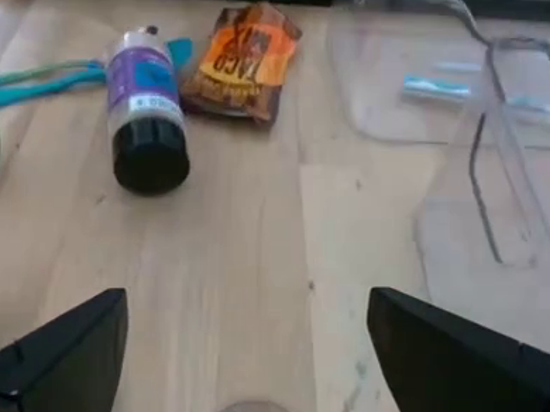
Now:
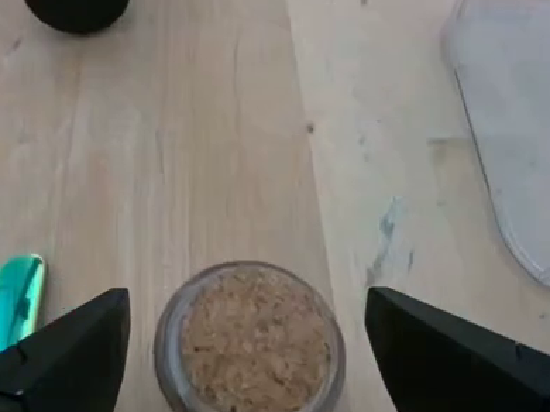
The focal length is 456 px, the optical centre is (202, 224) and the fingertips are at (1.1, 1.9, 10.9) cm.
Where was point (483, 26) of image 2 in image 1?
[443, 217]
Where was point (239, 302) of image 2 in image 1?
out of view
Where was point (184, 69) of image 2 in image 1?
[221, 230]
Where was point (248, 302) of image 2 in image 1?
out of view
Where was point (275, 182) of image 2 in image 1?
[282, 328]
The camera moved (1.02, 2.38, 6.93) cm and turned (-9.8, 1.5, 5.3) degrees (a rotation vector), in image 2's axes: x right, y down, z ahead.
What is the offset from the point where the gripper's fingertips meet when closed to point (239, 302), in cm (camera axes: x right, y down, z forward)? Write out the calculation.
Same point in image 1: out of view, so can't triangulate
Depth ≈ 9.1 cm
Right of the camera = (x − centre x) × depth / focal length = (239 − 202) × 9.1 / 456 = 0.7 cm
Down from the camera = (y − centre y) × depth / focal length = (302 − 224) × 9.1 / 456 = 1.6 cm
Offset = (right, down, depth) − fingertips = (0.7, 1.6, 9.1) − (1.1, 1.9, 10.9) = (-0.4, -0.3, -1.8) cm
Is that point where the fingertips would close? yes
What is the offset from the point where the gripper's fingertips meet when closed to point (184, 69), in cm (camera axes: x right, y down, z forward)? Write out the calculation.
Same point in image 1: (221, 230)
Lens distortion: small
Corrected for the turn = (221, 230) rotated by (9.8, -1.5, -5.3) degrees = (206, 150)
Disparity in y = 150 − 69 = 81 px
Pixels from centre = 150 − 224 = -74 px
Depth = (focal length × move down − pixels from centre × move ahead) / disparity = (456 × 2.38 − (-74) × 6.93) / 81 = (1085.28 − (-512.82)) / 81 = 1598.1 / 81 = 19.7 cm
Right of the camera = (x − centre x) × depth / focal length = (184 − 202) × 19.7 / 456 = -0.8 cm
Down from the camera = (y − centre y) × depth / focal length = (69 − 224) × 19.7 / 456 = -6.7 cm
Offset = (right, down, depth) − fingertips = (-0.8, -6.7, 19.7) − (1.1, 1.9, 10.9) = (-1.9, -8.6, 8.8) cm
Is that point where the fingertips would close? no
